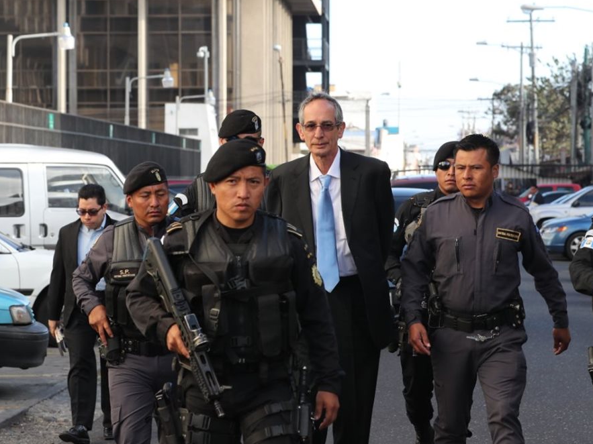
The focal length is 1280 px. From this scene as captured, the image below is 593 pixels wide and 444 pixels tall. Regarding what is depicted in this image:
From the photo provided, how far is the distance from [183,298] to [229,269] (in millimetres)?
192

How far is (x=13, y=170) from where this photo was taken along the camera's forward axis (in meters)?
15.8

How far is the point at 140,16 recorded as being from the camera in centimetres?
7242

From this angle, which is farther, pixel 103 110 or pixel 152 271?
pixel 103 110

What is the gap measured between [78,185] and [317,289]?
11.9m

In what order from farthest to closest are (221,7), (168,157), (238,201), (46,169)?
(221,7) → (168,157) → (46,169) → (238,201)

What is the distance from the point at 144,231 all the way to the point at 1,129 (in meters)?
23.6

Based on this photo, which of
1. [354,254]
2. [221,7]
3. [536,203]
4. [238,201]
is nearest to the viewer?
[238,201]

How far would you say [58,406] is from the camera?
10234 mm

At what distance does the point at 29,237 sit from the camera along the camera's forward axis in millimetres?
15964

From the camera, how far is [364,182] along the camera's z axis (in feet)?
19.7

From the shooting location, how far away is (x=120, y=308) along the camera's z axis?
6146 millimetres

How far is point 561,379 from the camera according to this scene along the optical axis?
1085 centimetres

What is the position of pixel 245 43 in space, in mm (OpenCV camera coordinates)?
(-3059, -10703, 77040)

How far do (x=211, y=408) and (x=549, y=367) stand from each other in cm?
759

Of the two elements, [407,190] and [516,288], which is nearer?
[516,288]

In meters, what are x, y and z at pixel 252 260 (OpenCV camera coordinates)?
(-0.15, 0.14, 4.54)

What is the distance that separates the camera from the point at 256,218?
4.70 m

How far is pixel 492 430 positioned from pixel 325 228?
122cm

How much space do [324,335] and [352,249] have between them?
3.86ft

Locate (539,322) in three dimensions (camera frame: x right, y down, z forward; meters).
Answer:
(2.95, 1.23, 15.44)

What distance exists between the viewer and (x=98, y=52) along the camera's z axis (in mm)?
73032

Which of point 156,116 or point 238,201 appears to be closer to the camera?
point 238,201
